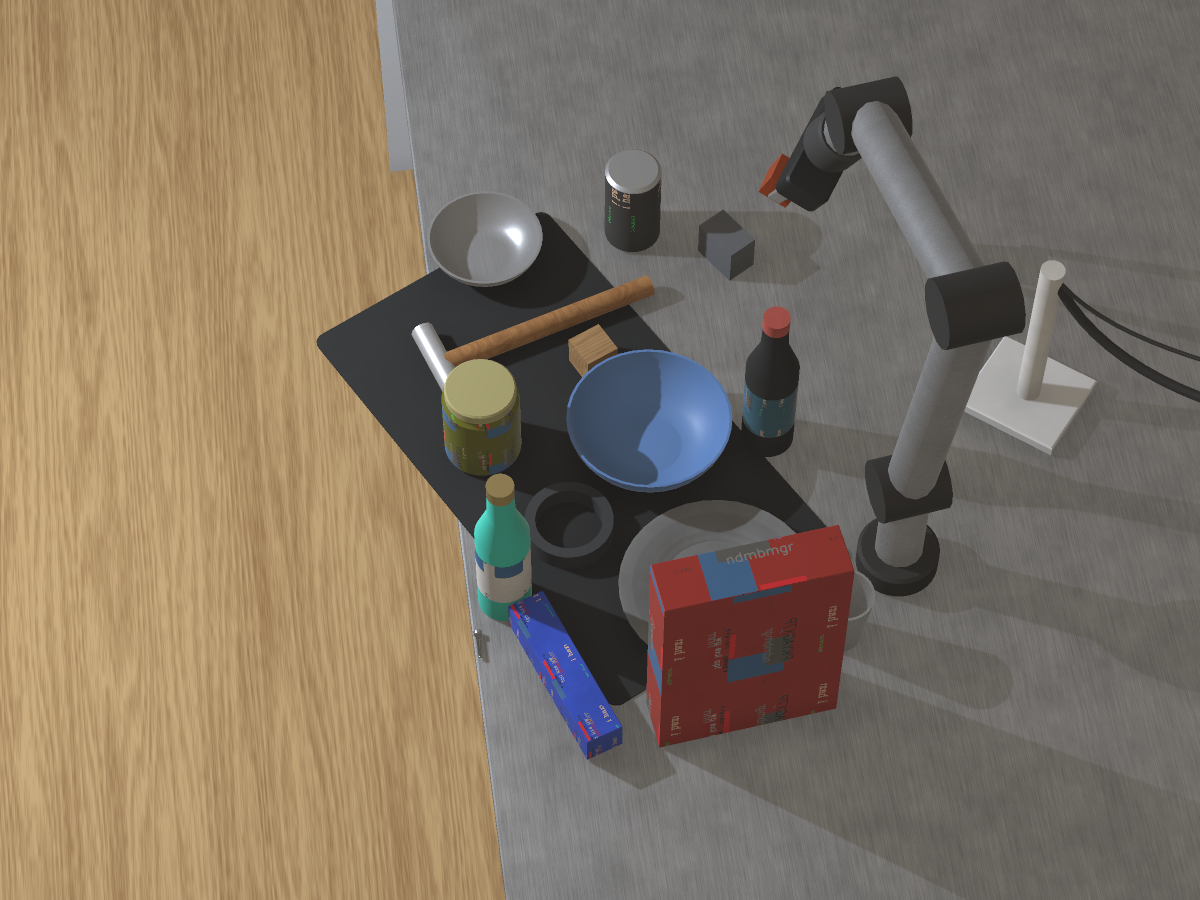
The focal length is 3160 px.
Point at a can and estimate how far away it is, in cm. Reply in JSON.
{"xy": [632, 200], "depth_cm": 367.5}
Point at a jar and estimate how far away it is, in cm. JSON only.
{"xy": [481, 417], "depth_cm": 349.0}
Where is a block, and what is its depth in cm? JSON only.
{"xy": [726, 245], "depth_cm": 370.9}
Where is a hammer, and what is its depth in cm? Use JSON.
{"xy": [526, 329], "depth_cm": 367.0}
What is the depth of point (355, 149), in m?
4.913
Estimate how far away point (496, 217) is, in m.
3.771
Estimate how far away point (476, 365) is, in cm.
352.8
